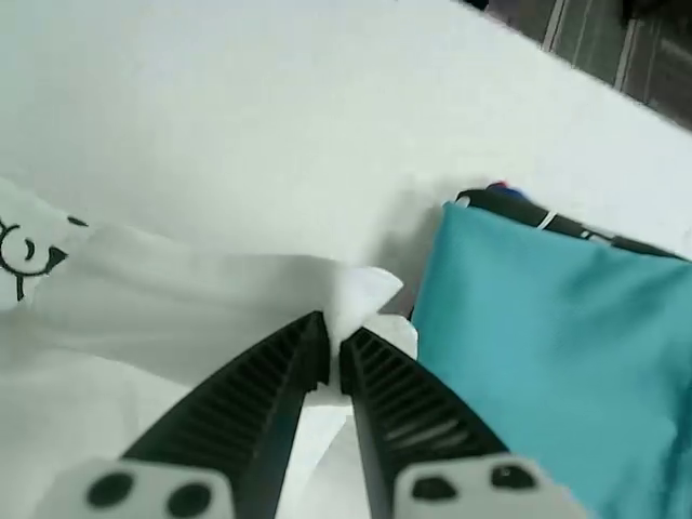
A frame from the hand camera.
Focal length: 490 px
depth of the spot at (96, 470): 7 cm
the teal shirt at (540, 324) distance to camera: 24 cm
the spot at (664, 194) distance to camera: 36 cm
